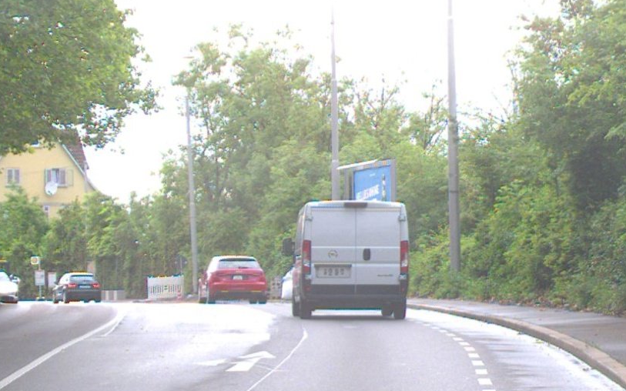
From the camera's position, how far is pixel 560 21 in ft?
188

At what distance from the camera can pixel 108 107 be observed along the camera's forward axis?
187ft

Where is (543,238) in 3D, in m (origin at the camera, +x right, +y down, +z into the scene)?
(5.09, 0.96, 58.23)

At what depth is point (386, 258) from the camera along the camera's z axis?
160ft

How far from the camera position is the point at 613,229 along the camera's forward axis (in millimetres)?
50344

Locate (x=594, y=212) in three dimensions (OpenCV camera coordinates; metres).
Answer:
(5.52, 0.33, 51.60)

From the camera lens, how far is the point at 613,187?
168 ft

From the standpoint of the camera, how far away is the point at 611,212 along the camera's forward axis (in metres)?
51.3

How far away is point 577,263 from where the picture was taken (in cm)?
5437

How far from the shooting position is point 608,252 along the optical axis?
50.9 m

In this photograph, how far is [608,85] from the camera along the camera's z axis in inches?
2018

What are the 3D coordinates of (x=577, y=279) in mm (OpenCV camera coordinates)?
(5535, 1758, 55192)
